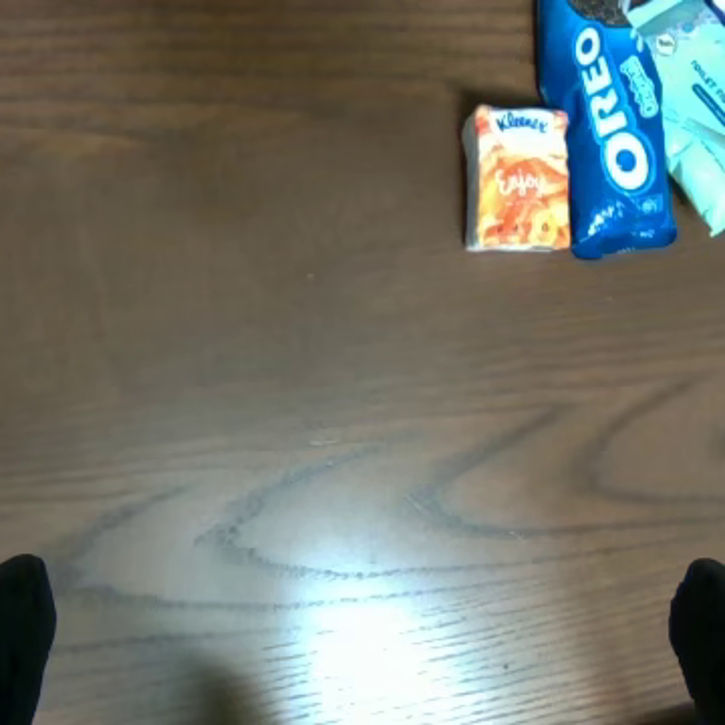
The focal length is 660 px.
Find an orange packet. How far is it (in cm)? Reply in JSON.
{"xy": [512, 137], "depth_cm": 33.4}
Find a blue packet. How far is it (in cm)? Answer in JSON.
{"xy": [599, 77], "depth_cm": 34.0}
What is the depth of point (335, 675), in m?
0.367
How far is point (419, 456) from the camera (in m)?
0.369
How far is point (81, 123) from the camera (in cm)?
33.7
